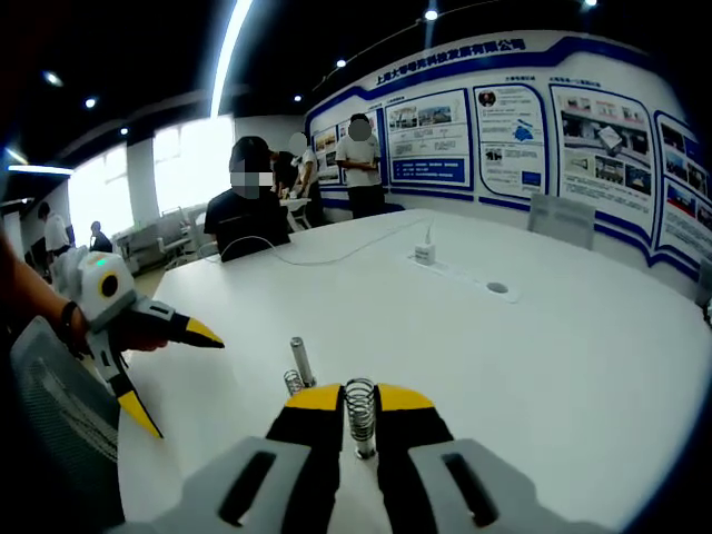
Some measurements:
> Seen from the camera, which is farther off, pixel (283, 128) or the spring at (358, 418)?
Pixel (283, 128).
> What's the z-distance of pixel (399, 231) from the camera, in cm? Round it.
Approximately 74 cm.
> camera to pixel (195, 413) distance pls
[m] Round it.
Approximately 0.16 m.
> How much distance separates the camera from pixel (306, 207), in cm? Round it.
Approximately 238 cm.
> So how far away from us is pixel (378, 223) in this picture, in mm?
Approximately 884 mm.
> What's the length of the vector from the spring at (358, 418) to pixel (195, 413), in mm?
Approximately 183 mm.
